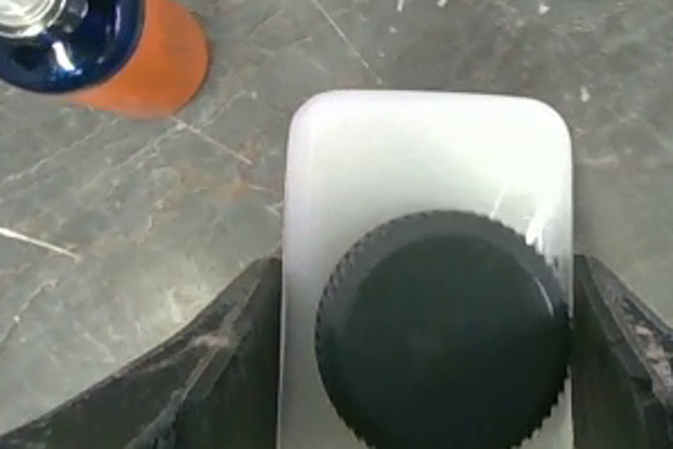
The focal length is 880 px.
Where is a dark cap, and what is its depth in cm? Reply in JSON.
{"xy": [441, 332], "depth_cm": 11.7}
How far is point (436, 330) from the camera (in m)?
0.117
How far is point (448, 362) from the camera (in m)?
0.117
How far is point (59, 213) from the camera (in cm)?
40.2
